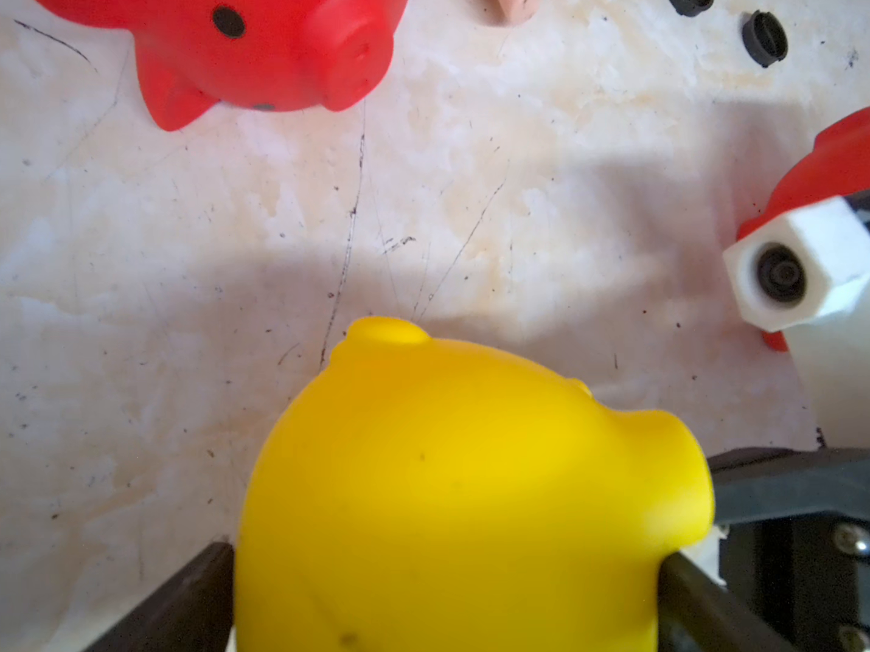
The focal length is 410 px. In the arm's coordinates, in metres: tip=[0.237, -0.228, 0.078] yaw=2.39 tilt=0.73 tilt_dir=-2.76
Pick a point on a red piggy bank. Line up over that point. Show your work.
Red piggy bank: pixel (265, 40)
Where the gripper would land: (434, 564)
Gap right in the image ≈ -0.045 m
Gap up in the image ≈ 0.124 m
Image right, in the arm's axes = (cos(yaw), sin(yaw)) = (cos(2.39), sin(2.39)) = (-0.731, 0.683)
Image up, in the arm's axes = (-sin(yaw), cos(yaw)) = (-0.683, -0.731)
Move = gap right · image right + gap up · image up = -0.045 · (-0.731, 0.683) + 0.124 · (-0.683, -0.731) = (-0.052, -0.121) m
Target = tip + move = (0.237, -0.228) + (-0.052, -0.121) = (0.185, -0.349) m
Length of the move = √((-0.052)² + (-0.121)²) = 0.132 m
Lined up to begin with (within 0.02 m)? 0.132 ≥ 0.02, so no
